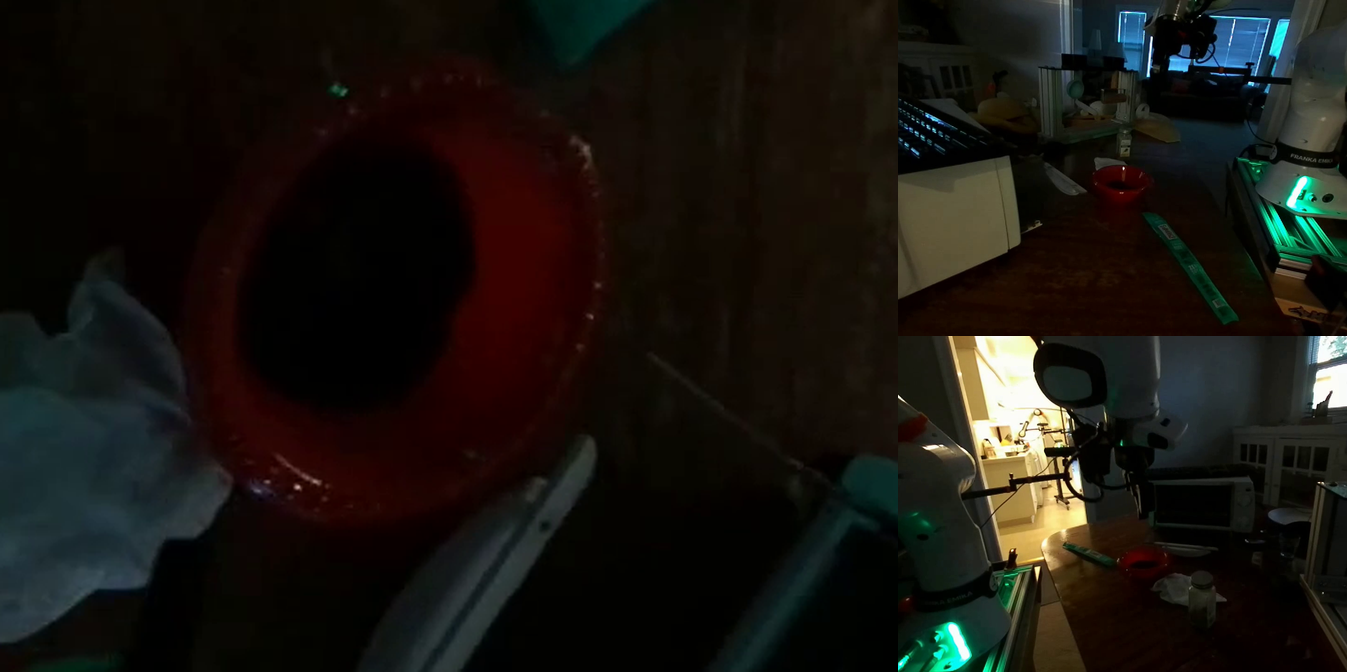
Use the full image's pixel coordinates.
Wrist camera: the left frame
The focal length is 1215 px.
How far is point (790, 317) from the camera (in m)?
0.512
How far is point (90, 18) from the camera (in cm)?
33.3
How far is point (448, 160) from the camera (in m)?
0.385
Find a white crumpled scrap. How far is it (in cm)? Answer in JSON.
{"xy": [3, 501], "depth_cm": 37.1}
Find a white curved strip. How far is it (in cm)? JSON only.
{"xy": [465, 616], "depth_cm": 44.7}
